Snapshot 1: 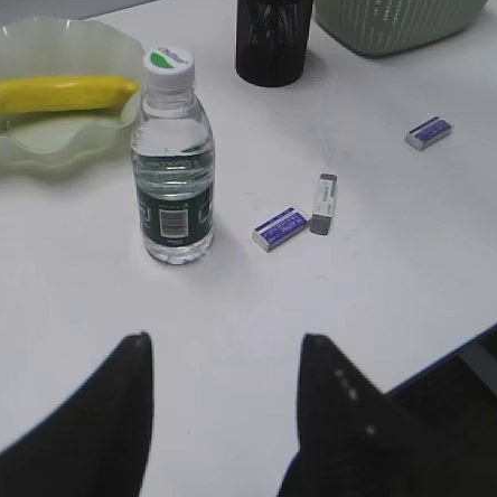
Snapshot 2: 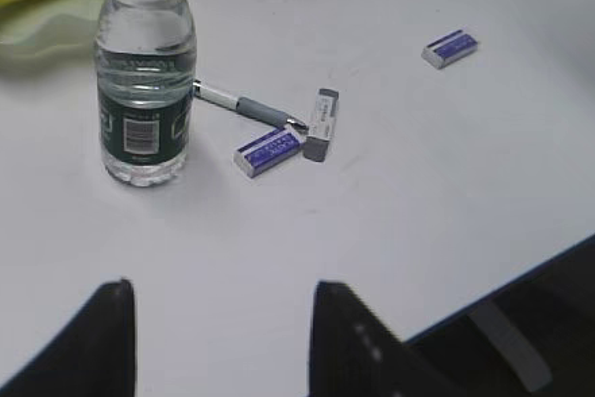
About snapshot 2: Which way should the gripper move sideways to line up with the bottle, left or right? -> left
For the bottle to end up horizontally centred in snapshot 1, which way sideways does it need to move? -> right
